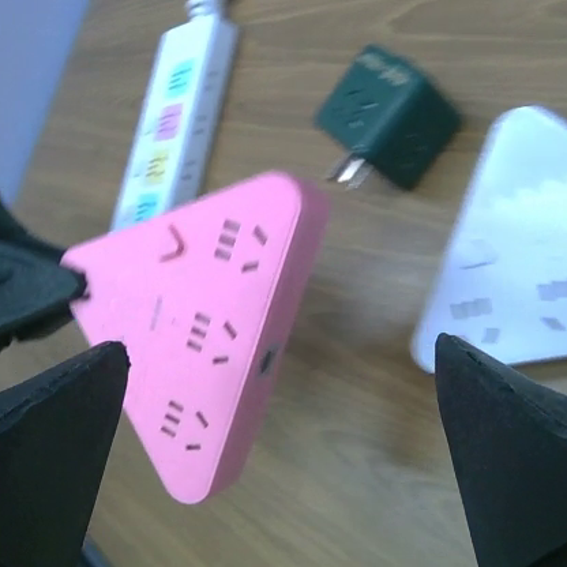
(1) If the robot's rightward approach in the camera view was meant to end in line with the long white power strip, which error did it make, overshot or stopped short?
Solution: overshot
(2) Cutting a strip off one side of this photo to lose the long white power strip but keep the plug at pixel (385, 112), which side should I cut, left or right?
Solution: left
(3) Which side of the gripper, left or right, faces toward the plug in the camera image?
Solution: right
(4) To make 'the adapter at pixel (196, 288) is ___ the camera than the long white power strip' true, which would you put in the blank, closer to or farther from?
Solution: closer to
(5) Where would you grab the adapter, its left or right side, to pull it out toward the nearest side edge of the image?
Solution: left
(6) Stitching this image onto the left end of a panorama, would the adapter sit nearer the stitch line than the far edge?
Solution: no
